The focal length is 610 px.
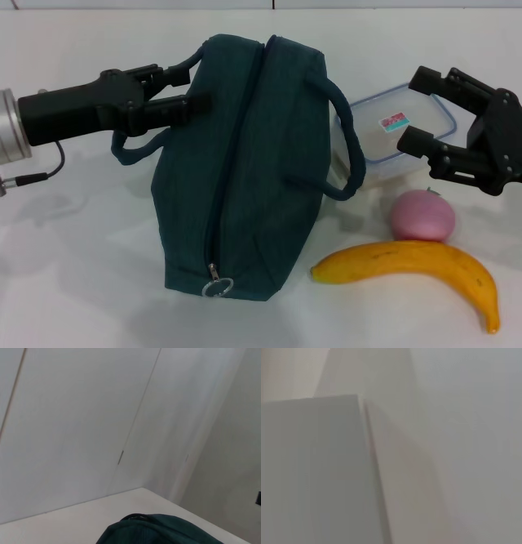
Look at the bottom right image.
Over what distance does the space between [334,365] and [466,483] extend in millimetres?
842

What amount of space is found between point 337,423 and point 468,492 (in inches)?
22.53

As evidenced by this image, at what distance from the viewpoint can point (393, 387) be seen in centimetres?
139.1

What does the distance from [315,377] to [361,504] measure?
0.666m

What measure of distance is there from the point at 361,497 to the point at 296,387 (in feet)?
3.065

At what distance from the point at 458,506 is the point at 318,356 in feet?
3.303

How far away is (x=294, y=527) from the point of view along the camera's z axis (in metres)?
1.464

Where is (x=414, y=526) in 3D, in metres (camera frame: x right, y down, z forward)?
(0.051, 0.175, 1.331)

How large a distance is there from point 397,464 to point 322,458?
0.744ft

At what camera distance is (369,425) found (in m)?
1.565

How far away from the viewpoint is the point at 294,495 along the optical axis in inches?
58.65

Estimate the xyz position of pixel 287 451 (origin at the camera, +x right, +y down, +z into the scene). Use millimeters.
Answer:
(-255, 13, 1524)

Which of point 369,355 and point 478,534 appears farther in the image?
point 369,355

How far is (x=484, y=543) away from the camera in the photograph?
3.414 ft

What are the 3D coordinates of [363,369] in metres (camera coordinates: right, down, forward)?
(-0.072, -0.192, 1.579)

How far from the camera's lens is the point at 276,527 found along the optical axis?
145.8cm

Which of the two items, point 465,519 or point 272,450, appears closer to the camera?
point 465,519

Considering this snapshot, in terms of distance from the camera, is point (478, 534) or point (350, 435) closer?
point (478, 534)

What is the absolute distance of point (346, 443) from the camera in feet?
5.095

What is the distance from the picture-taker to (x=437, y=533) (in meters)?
1.224

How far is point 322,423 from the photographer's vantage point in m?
1.561
